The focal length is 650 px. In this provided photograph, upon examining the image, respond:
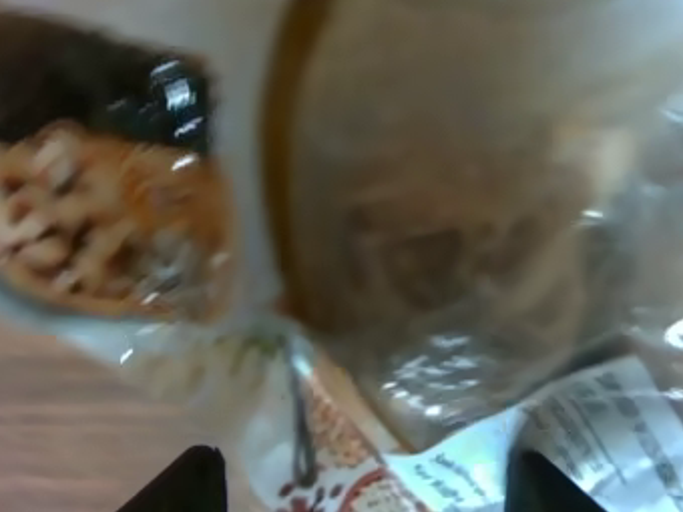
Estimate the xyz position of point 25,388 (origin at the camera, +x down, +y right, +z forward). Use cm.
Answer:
(2.6, -6.3, 13.3)

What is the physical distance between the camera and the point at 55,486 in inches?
5.70

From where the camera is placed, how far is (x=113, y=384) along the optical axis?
0.427ft

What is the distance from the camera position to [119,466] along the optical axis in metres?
0.14

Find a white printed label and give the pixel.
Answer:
(617,458)

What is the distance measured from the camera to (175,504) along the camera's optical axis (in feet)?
0.25

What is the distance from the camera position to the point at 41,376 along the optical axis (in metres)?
0.13

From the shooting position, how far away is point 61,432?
137 mm

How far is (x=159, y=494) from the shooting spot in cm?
7.8

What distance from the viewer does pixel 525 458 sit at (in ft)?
0.29
